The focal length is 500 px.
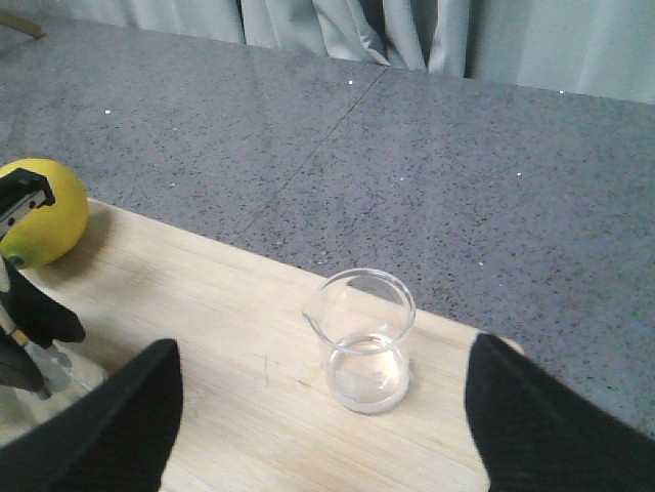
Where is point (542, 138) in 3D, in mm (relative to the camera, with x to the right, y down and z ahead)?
(189, -86, 451)

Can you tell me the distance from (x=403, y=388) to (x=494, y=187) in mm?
209

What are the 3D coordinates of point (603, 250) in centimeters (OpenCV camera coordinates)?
(18.8, 1.1, 34.9)

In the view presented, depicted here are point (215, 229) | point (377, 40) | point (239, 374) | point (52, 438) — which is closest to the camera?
point (52, 438)

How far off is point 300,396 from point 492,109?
0.353m

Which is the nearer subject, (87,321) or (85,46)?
(87,321)

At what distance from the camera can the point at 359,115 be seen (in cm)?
50.5

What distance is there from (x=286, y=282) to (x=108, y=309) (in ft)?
0.375

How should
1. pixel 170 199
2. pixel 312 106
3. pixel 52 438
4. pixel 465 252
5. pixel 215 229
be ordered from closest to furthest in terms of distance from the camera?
pixel 52 438
pixel 465 252
pixel 215 229
pixel 170 199
pixel 312 106

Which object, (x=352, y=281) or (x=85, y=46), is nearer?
(x=352, y=281)

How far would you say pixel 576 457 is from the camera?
0.231 feet

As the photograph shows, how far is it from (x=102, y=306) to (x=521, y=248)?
28.6cm

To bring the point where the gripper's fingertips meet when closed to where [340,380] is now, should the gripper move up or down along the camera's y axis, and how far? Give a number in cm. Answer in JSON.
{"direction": "down", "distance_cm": 4.7}

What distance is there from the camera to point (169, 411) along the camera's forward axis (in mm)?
102

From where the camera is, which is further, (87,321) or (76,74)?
(76,74)

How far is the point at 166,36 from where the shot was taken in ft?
2.274

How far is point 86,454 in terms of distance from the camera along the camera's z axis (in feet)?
0.233

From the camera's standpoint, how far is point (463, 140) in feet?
1.503

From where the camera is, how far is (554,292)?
1.071ft

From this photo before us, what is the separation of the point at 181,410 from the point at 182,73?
568 mm

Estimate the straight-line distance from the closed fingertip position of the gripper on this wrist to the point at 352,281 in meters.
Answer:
0.133

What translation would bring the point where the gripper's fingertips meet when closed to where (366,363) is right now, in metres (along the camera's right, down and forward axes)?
(0.019, 0.039, 0.161)

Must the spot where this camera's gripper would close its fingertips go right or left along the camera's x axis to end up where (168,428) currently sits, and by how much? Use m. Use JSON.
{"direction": "left", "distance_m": 0.034}

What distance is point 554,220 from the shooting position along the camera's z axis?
37.5 cm

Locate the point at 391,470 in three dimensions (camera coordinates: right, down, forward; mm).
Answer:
(28, 110, 236)

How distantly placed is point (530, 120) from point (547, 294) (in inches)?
8.40

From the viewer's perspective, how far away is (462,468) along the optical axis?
235 mm
